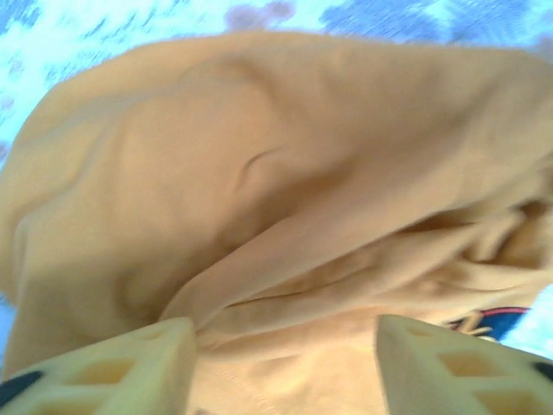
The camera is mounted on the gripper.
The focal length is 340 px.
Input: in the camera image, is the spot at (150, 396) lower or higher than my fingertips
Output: lower
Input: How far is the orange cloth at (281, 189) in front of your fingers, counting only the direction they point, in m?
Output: 0.12 metres
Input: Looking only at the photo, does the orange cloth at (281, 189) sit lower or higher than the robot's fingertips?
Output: higher
